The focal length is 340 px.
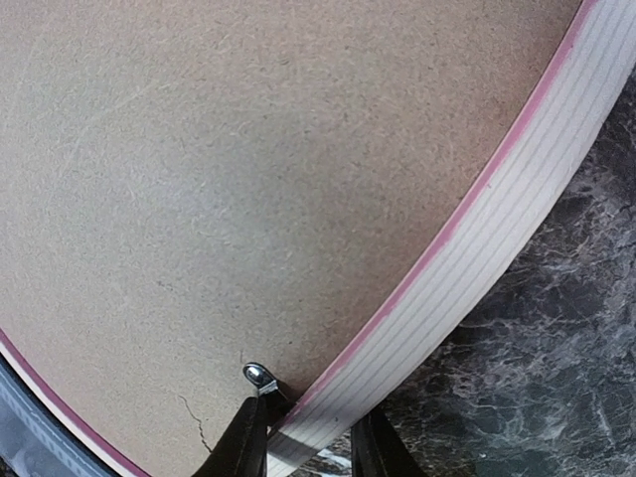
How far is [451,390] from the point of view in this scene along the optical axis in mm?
90

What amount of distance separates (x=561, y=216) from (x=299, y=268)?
6.8 cm

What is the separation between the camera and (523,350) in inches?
3.20

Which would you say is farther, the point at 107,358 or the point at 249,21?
the point at 107,358

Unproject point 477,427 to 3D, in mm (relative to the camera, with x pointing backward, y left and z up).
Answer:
(-92, -56, -63)

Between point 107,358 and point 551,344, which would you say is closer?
point 551,344

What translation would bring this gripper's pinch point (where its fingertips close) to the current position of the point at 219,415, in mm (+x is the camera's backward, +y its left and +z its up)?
(-8, 31, -8)

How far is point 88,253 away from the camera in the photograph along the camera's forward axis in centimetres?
9.5

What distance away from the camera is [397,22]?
60 mm

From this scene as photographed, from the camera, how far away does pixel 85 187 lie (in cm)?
8.8

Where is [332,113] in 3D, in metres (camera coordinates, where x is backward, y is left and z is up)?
(-0.069, -0.005, 0.027)

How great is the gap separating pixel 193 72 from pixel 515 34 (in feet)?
0.245

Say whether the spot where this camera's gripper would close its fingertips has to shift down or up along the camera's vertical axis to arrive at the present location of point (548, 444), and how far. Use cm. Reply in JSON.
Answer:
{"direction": "down", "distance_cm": 2.3}

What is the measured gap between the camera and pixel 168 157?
0.080 m

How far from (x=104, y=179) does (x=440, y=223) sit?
3.56 inches

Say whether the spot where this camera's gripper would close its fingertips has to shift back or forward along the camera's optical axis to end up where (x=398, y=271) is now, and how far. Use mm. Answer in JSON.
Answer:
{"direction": "back", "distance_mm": 19}

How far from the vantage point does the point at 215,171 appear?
0.078m

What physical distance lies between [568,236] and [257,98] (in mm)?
84

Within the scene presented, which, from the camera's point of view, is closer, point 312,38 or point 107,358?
point 312,38

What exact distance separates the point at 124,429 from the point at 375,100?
15.9 cm

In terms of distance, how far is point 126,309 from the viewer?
3.82 inches

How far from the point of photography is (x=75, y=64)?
0.078m

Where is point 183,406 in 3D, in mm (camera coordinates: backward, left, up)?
(-104, 44, -59)

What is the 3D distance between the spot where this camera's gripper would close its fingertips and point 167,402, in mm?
53

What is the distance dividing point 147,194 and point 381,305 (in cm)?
6.6
